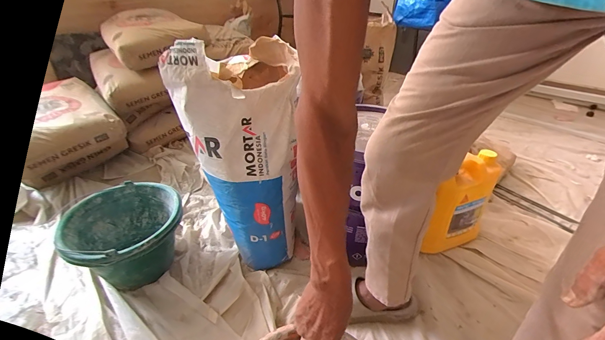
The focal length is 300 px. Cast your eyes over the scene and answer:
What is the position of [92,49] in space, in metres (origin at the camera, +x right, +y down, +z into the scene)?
(-1.059, -0.610, 1.491)

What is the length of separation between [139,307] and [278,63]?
0.665m

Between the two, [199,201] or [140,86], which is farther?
[140,86]

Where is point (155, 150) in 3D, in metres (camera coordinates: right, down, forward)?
(-0.635, -0.084, 1.273)

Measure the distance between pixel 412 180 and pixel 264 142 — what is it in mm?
335

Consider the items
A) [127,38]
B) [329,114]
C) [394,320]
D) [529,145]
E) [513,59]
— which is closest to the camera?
[329,114]

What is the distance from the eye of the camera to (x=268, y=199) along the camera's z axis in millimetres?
698

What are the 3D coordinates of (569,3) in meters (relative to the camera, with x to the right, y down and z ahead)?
(0.265, -0.165, 0.293)

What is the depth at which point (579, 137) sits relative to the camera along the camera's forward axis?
1454mm

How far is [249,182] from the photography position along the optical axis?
0.673 m

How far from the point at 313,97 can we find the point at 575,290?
1.012ft

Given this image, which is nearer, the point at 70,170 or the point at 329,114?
the point at 329,114

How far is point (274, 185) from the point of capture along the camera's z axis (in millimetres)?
688

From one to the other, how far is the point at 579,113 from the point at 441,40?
1.956 m

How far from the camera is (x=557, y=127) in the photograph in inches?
60.51

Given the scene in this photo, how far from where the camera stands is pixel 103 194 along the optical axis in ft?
2.551

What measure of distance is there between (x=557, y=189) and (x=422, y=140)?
1.083 m

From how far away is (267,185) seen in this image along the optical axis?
67.8 cm

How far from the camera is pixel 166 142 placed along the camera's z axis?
1339 mm

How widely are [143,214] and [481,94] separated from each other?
33.77 inches

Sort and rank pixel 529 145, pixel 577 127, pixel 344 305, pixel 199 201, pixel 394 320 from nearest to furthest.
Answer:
pixel 344 305 < pixel 394 320 < pixel 199 201 < pixel 529 145 < pixel 577 127

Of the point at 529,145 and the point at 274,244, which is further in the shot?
the point at 529,145

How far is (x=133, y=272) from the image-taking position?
0.680 metres
